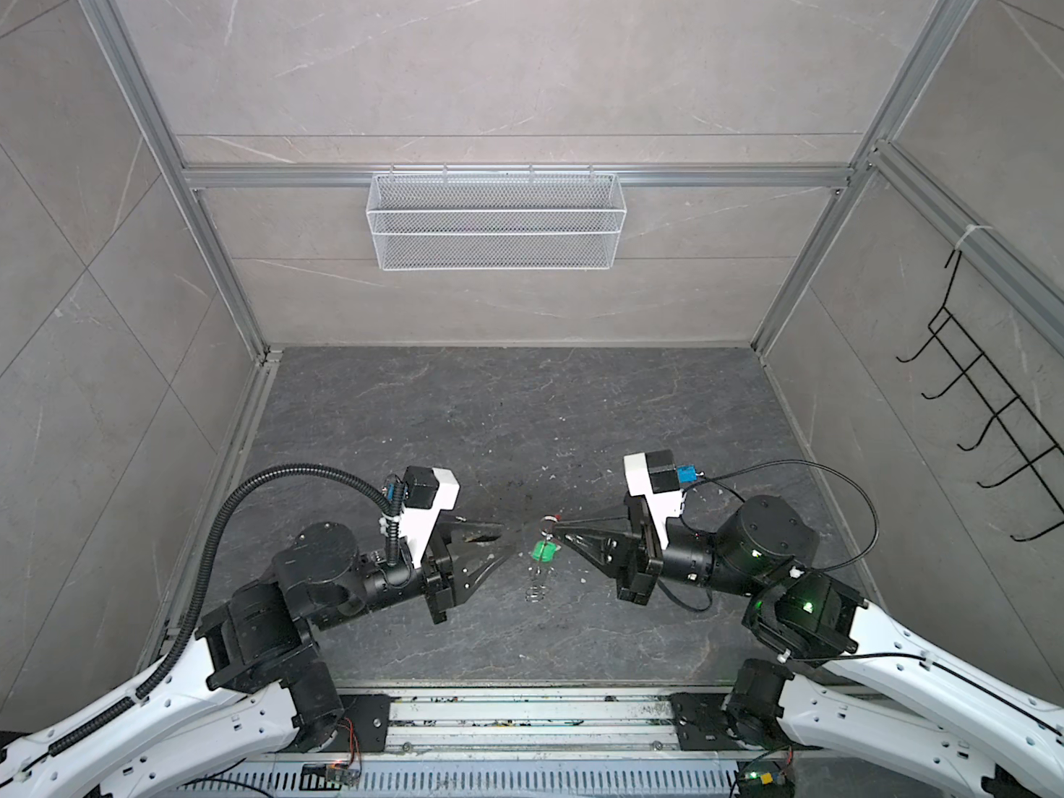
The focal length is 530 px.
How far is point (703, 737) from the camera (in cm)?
73.9
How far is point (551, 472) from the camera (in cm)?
101.9
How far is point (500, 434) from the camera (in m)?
1.07
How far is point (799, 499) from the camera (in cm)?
98.6
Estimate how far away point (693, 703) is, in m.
0.76
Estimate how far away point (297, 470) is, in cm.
43.2
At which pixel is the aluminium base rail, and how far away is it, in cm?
(553, 725), 76.4 cm
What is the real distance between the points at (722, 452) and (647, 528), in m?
0.61
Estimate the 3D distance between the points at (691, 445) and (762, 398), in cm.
22.5
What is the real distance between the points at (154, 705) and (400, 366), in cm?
82.5
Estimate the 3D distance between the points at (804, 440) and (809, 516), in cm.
22.6
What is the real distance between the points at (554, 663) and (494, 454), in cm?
38.9
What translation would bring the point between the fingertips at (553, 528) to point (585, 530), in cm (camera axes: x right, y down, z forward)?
3.1, -0.2, -1.7
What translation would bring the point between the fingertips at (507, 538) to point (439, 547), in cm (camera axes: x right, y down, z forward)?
-6.8, -0.6, -5.6
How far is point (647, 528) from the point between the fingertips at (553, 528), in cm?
9.5
